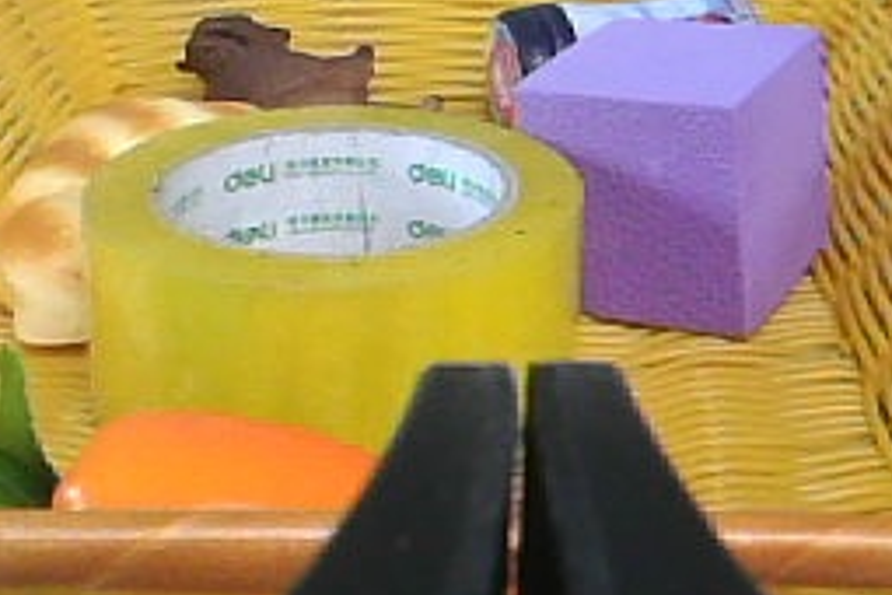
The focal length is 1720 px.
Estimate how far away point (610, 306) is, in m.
0.417
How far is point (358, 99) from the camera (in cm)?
50.7
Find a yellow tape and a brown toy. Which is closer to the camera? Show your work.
Yellow tape: pixel (369, 222), depth ≈ 41.8 cm
Brown toy: pixel (243, 64), depth ≈ 50.1 cm
Compare the depths: 41.8 < 50.1
Answer: yellow tape
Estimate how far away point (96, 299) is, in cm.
35.3
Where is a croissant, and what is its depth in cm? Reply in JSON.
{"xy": [33, 239], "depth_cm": 40.0}
